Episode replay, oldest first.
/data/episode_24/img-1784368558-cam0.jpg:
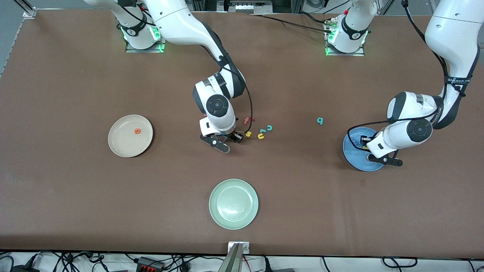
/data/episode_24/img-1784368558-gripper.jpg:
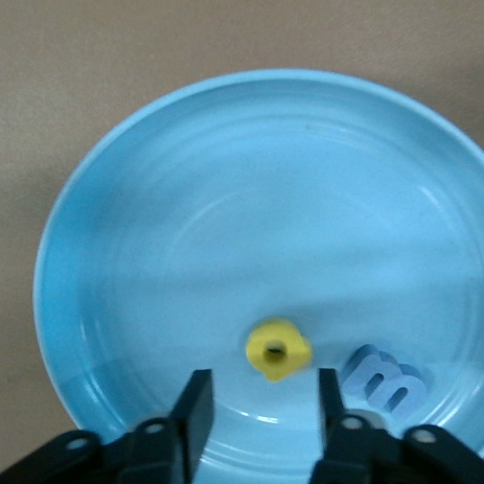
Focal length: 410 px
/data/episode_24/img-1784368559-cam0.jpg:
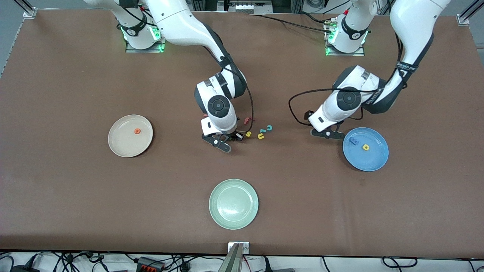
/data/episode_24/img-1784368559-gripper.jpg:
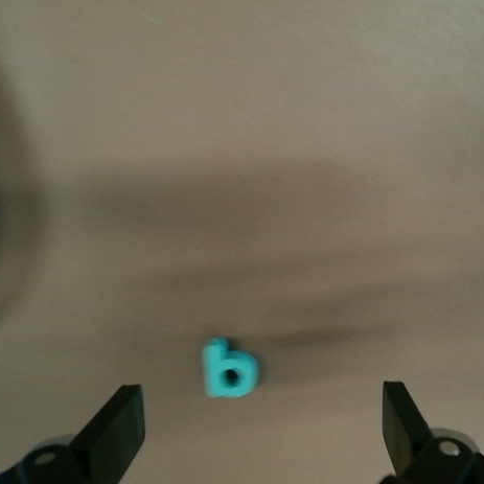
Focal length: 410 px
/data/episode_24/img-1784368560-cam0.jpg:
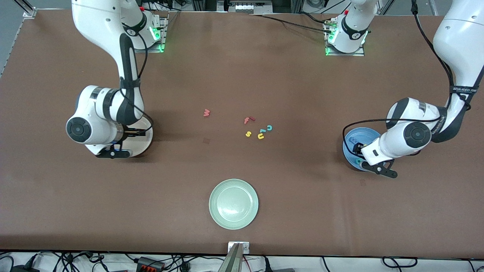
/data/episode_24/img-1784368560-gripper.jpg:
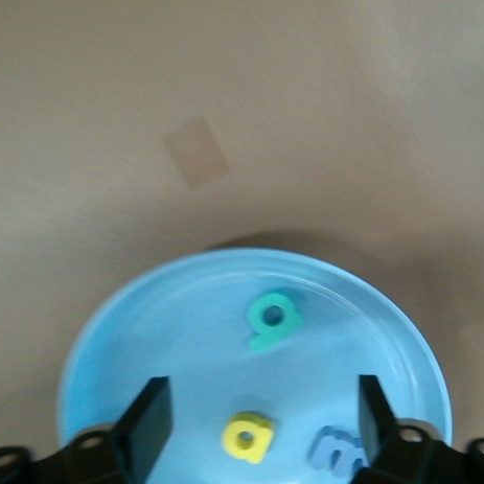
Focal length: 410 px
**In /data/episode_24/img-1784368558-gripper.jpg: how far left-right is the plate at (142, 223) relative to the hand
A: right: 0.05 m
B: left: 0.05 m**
B

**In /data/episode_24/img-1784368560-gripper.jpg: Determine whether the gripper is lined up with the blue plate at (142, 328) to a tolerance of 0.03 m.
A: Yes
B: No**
B

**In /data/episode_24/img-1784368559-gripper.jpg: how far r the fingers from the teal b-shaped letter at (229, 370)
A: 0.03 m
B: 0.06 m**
B

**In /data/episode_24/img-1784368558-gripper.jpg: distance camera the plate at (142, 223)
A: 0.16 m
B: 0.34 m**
A

